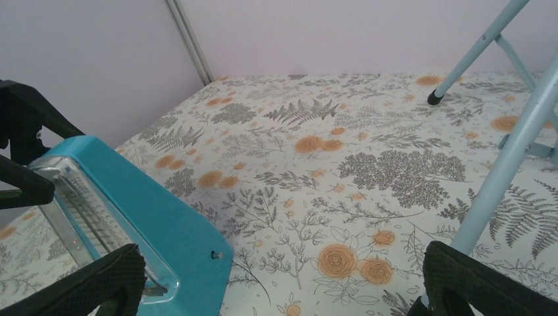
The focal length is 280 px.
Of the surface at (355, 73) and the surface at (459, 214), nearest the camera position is the surface at (459, 214).
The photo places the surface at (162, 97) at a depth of 80.9cm.
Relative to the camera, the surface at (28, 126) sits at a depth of 22.5cm.
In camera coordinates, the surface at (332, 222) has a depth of 33.2cm.
